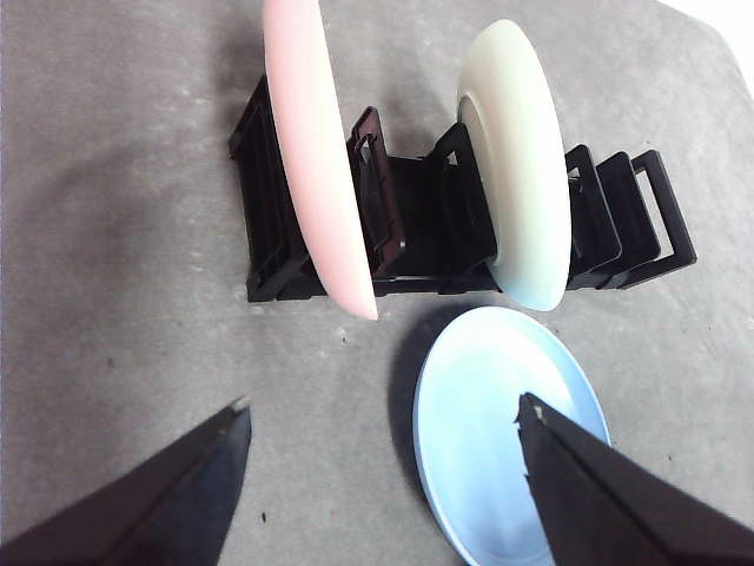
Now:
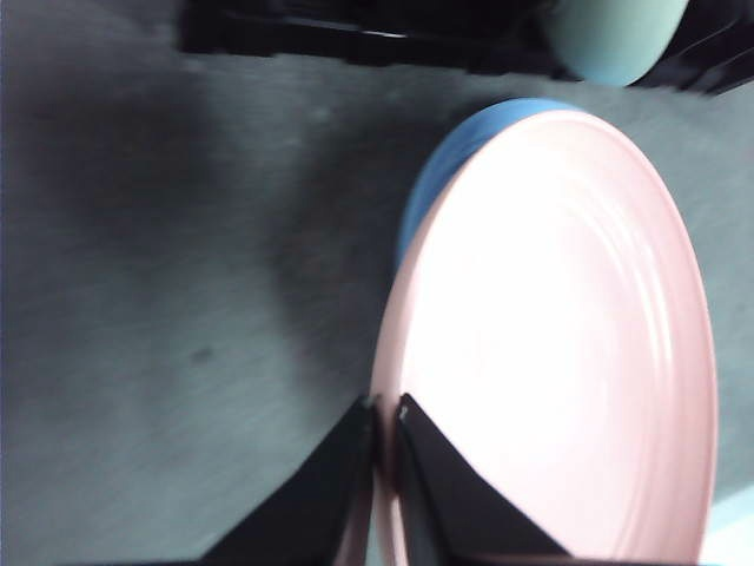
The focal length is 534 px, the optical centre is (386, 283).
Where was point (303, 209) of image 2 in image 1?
[329, 402]
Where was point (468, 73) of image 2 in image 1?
[438, 295]
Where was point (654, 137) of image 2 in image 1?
[581, 325]
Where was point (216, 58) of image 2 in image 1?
[271, 303]
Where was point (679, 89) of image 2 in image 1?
[595, 289]
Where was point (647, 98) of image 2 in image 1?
[573, 297]
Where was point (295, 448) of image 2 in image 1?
out of view
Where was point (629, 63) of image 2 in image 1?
[542, 301]
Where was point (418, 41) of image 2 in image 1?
[404, 281]
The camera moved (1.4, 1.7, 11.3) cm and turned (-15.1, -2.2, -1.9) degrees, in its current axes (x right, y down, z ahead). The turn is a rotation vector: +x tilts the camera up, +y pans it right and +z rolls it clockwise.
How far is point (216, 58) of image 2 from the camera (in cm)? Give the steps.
Same point in image 1: (271, 303)
Lens distortion: small
With the camera's turn undone = (271, 303) rotated by (15.1, 2.2, 1.9) degrees = (291, 157)
Disparity in y = 157 − 58 = 99 px
Pixels from centre = 157 − 283 = -126 px
Depth = (focal length × move down − pixels from centre × move ahead) ÷ disparity = (534 × 1.7 − (-126) × 11.3) ÷ 99 = (907.8 − (-1423.8)) ÷ 99 = 2331.6 ÷ 99 = 23.6 cm
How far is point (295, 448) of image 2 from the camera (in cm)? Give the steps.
Same point in image 1: out of view, so can't triangulate
Depth ≈ 24.1 cm
